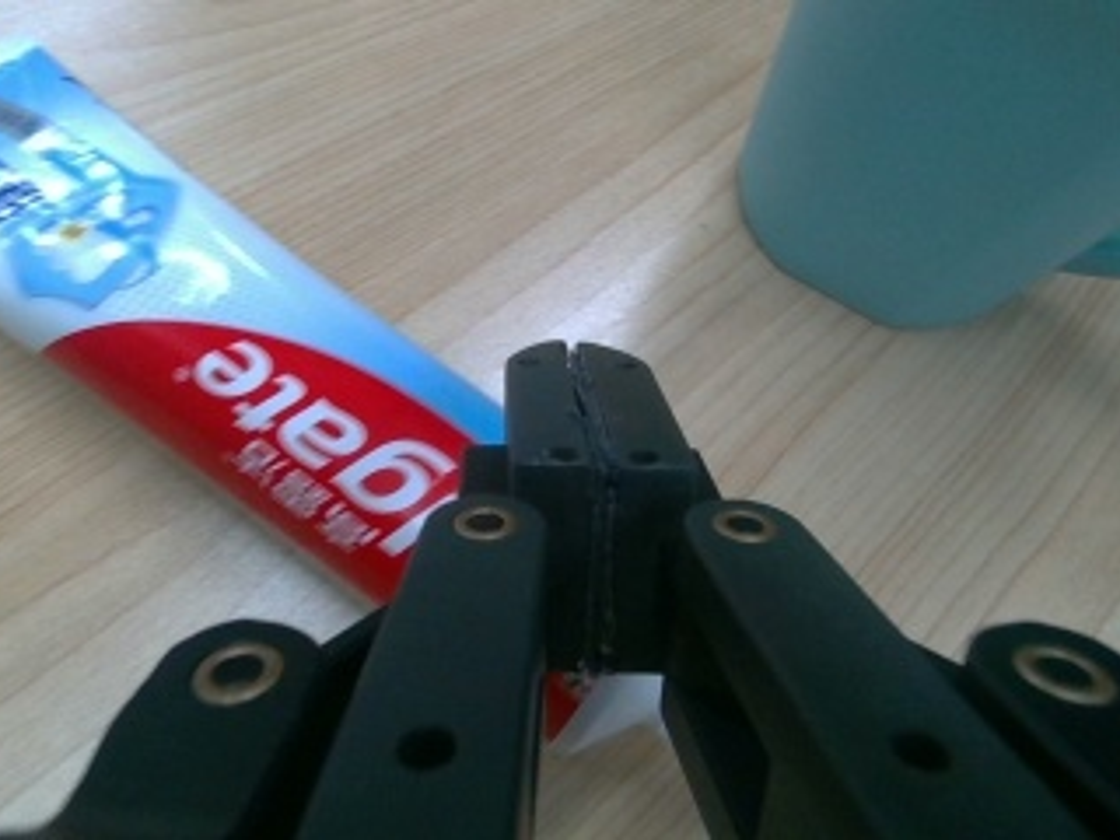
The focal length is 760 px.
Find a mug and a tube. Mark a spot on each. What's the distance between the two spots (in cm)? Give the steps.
Mug: at (1002, 141), depth: about 12.1 cm
Tube: at (127, 264), depth: about 12.9 cm
Gap across the image: about 14.6 cm
Depth gap = 12.9 - 12.1 = 0.8 cm
Total distance = sqrt(gap across the image^2 + depth gap^2) = sqrt(14.6^2 + 0.8^2) = 14.6 cm
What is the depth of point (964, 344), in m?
0.173
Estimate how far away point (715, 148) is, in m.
0.191
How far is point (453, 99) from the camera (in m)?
0.188
